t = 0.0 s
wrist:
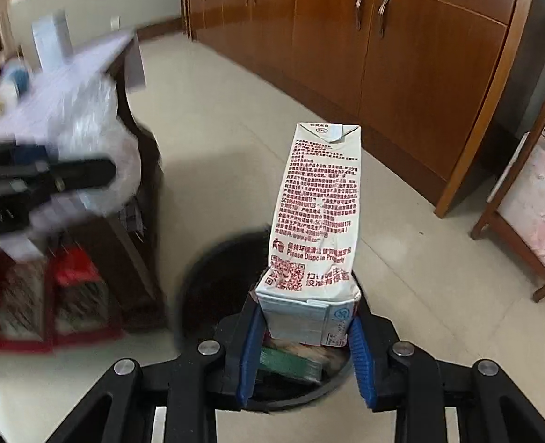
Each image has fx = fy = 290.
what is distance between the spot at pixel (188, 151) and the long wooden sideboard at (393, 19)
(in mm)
About 762 millimeters apart.
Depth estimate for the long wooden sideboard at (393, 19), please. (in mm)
Its depth is about 562 millimeters.
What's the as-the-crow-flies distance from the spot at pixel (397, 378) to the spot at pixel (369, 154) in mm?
Around 929 millimeters, point to point.
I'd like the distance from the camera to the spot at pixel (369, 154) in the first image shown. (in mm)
Roughly 908 millimeters.
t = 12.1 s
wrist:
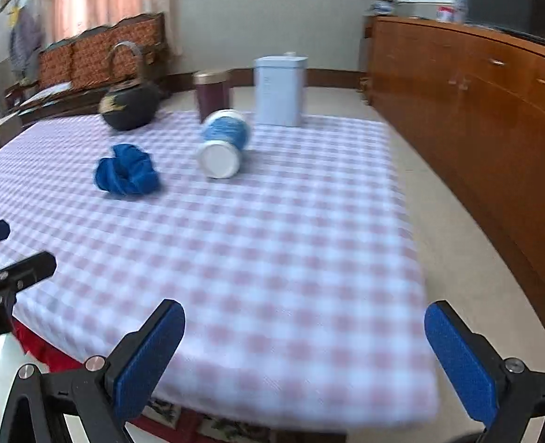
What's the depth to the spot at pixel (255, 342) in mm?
Looks like 191 millimeters.
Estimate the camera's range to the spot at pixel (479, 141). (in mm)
The camera is 891 millimeters from the spot at pixel (479, 141).
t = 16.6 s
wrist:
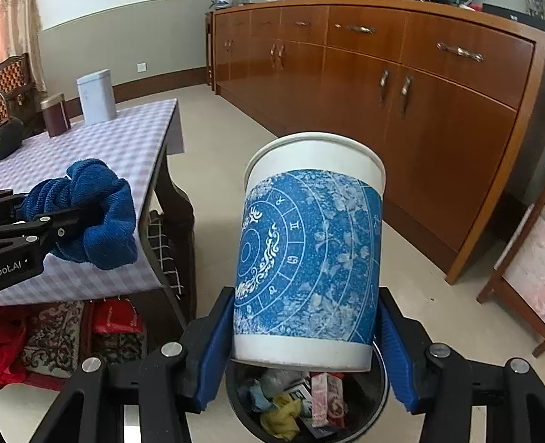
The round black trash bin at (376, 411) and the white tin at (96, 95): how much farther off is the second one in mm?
The white tin at (96, 95) sits 239 millimeters further back.
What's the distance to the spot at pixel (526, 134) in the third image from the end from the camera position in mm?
Roughly 454 millimeters from the viewpoint.
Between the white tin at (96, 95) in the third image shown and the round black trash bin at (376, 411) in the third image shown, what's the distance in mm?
Approximately 833 millimeters.
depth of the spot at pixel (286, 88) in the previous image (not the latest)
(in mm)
Approximately 461 millimeters.
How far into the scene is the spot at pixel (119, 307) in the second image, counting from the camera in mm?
That's 214 millimeters.
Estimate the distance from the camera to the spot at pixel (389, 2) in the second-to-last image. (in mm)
Close to 1743 millimeters.
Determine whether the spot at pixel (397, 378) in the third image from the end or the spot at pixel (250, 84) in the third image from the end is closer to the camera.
The closer one is the spot at pixel (397, 378) in the third image from the end.
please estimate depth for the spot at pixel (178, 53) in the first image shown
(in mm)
Around 1796 millimeters.
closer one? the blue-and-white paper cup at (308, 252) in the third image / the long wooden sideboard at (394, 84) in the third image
Pretty sure it's the blue-and-white paper cup.
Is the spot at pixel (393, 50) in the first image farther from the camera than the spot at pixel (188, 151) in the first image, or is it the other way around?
That's the spot at pixel (188, 151) in the first image.
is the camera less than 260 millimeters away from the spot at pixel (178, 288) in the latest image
No
